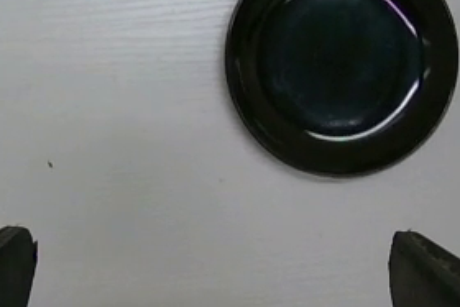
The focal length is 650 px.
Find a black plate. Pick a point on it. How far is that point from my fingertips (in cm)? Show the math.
Where the fingertips would meet: pixel (207, 244), depth ≈ 14.9 cm
Black plate: pixel (344, 43), depth ≈ 41.2 cm
Forward = object depth - fingertip depth = 41.2 - 14.9 = 26.3 cm
Right of the fingertips ≈ 7.8 cm
Down from the fingertips ≈ -9.9 cm
Total distance = √(forward² + right² + down²) = √(26.3² + 7.8² + (-9.9)²) = 29.2 cm
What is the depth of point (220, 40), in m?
0.41
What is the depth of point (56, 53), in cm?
40.3
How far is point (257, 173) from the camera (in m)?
0.42
